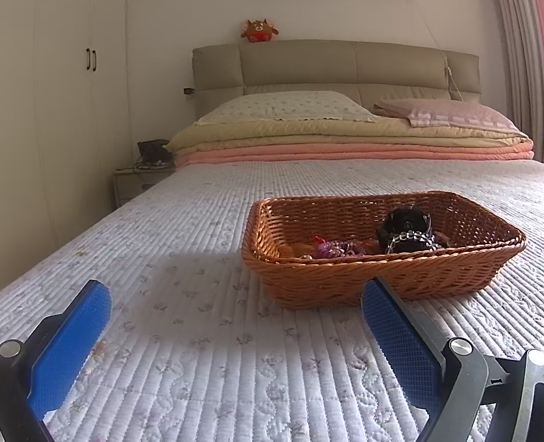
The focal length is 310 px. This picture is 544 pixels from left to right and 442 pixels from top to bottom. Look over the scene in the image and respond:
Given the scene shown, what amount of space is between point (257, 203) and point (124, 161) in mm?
1781

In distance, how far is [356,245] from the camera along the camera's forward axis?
338 millimetres

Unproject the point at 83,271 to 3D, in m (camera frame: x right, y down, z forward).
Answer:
(-0.234, 0.069, 0.341)

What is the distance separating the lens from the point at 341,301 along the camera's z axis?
273 millimetres

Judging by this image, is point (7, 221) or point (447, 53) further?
point (447, 53)

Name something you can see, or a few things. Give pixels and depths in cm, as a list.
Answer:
- quilted bedspread [216,393]: 18.8 cm

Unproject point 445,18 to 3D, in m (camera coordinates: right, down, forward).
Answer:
(1.283, -1.369, 1.617)

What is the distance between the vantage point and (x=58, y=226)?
1196mm

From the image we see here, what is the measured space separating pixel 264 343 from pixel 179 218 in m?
0.360

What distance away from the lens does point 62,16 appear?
1.020 metres

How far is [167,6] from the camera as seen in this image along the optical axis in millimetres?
1651

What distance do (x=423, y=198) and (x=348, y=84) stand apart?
1.484 metres

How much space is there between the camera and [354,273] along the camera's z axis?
23.3 cm

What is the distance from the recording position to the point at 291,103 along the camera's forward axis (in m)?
1.228

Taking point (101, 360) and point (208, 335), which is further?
point (208, 335)

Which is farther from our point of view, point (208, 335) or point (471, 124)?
point (471, 124)

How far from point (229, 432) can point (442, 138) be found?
136.8 cm

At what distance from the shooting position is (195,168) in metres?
1.055
